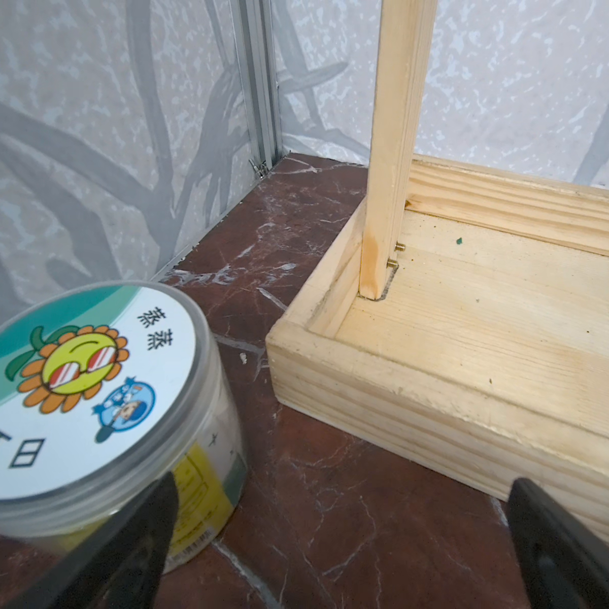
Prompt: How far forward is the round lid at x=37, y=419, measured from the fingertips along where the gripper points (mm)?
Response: approx. 12 millimeters

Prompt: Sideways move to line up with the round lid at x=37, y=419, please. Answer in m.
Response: 0.088 meters left

